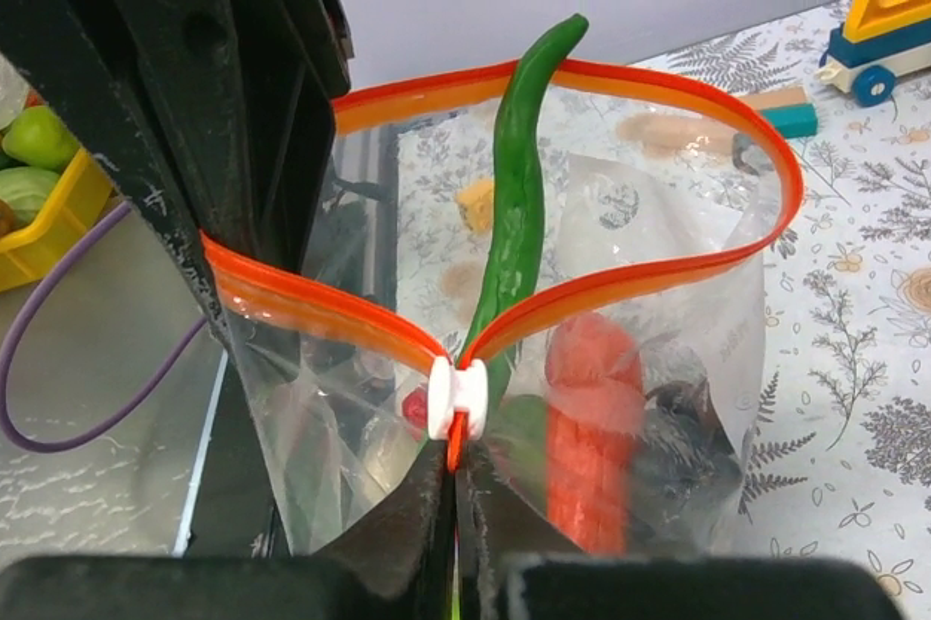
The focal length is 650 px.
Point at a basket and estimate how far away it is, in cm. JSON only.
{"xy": [14, 260], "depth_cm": 65.5}
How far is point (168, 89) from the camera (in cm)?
12.5
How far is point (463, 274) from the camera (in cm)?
49.7
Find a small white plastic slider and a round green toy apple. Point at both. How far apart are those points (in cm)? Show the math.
Small white plastic slider: pixel (455, 385), depth ~ 12.0 cm
Round green toy apple: pixel (39, 141), depth ~ 70.7 cm
Offset across the image ~ 53.0 cm
Depth offset = 70.7 - 12.0 = 58.7 cm
Distance = sqrt(offset across the image**2 + depth offset**2) = sqrt(53.0**2 + 58.7**2) = 79.1 cm
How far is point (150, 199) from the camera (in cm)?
13.7
